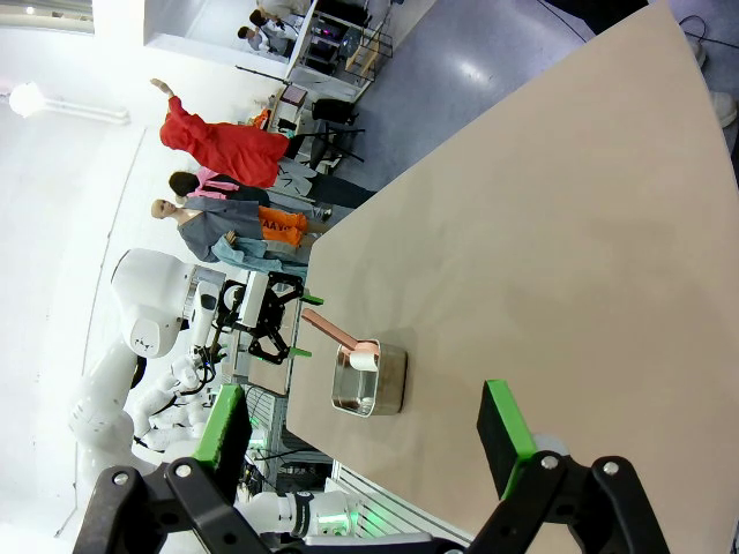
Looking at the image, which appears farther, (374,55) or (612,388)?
(374,55)

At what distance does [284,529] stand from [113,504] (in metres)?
1.03

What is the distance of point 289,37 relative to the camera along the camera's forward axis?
3.72 metres

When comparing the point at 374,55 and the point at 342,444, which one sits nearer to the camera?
the point at 342,444

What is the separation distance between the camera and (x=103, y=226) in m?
4.19

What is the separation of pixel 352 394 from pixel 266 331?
0.765 feet

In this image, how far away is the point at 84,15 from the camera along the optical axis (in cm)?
311.7

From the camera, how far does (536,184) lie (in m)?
0.48

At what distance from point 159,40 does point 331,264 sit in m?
4.00

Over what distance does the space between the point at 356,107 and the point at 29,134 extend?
4.18 metres

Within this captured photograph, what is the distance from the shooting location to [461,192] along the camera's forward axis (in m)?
0.62

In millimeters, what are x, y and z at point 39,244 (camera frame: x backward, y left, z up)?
(-3793, 3863, 467)

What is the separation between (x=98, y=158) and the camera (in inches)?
165.81

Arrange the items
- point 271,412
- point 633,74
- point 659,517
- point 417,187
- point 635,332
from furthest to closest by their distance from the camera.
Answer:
1. point 271,412
2. point 417,187
3. point 633,74
4. point 635,332
5. point 659,517

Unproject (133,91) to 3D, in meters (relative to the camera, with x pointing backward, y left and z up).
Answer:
(-3.965, 2.760, 2.235)

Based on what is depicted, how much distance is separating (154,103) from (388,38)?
2789 mm

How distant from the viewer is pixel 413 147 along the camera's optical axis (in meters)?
2.74

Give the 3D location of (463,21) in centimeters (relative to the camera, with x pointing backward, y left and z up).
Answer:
(-244.6, -63.7, 180.9)

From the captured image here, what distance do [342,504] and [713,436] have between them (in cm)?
97.2

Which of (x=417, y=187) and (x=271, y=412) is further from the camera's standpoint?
(x=271, y=412)

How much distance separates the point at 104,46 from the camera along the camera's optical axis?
3296mm

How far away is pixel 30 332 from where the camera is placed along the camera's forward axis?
3645mm

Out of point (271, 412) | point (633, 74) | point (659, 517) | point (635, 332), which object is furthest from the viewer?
point (271, 412)
